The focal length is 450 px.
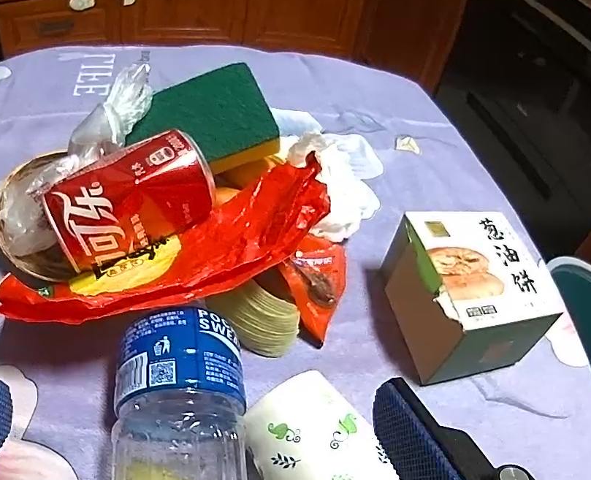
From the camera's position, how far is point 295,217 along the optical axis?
0.769 feet

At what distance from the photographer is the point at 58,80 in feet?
1.428

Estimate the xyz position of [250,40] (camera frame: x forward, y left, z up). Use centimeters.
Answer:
(144.8, 12.9, 68.9)

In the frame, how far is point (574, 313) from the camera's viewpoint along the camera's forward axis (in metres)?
0.547

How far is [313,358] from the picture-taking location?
28.1 cm

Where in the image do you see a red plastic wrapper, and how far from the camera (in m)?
(203, 260), 0.236 m

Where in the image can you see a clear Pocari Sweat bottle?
(181, 443)

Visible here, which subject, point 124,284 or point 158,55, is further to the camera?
point 158,55

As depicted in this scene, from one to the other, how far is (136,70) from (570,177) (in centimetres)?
78.3

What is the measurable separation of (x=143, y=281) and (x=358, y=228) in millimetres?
179

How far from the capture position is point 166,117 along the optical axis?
30.9cm

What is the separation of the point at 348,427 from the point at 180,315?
9.5 centimetres

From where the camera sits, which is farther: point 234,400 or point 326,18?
point 326,18

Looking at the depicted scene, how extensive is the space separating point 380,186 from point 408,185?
0.033 m

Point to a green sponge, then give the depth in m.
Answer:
(210,114), 0.311 m

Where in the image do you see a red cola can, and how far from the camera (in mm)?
(126,202), 233 mm

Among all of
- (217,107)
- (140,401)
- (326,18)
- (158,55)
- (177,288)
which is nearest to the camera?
(140,401)

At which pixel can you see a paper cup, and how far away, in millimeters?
(323, 461), 179 millimeters

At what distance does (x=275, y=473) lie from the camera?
7.25 inches

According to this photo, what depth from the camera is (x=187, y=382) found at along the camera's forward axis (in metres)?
0.181

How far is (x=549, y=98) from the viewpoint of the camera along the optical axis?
76.7 cm

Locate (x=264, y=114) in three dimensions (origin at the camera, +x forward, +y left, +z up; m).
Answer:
(0.311, 0.019, 0.089)
